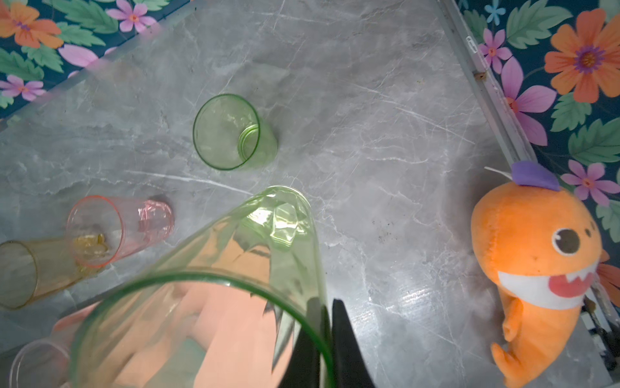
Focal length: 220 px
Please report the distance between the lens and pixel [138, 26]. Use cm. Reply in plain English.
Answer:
The camera is separated from pixel [138, 26] by 38.2 centimetres.
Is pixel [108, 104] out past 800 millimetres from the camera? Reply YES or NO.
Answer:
NO
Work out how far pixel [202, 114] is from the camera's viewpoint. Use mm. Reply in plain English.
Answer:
From where the picture was taken, pixel [202, 114] is about 257 millimetres away.
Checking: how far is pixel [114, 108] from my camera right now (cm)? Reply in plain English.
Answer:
The range from the camera to pixel [114, 108] is 37.4 centimetres.
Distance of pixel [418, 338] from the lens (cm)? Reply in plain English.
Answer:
Measured from the camera, pixel [418, 338] is 30.5 centimetres away.
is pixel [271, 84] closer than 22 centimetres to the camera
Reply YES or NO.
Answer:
NO
